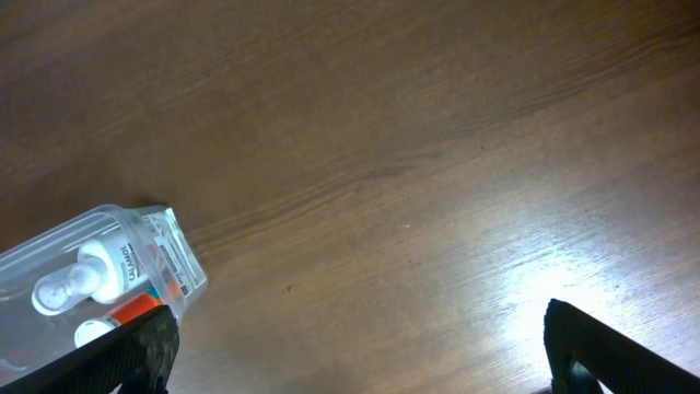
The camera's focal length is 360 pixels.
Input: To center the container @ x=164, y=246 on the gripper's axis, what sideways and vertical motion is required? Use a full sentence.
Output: The sideways and vertical offset from the gripper's axis to the container @ x=164, y=246 is 18.4 cm left and 12.2 cm down.
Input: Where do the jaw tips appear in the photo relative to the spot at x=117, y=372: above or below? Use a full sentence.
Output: The jaw tips appear above the spot at x=117, y=372 in the photo.
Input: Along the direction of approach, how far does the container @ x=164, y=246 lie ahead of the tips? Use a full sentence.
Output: Counting only the direction the gripper points, the container @ x=164, y=246 is ahead of the jaw tips by 22.8 cm.
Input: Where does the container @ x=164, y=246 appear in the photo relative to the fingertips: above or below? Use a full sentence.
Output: In the photo, the container @ x=164, y=246 is above the fingertips.
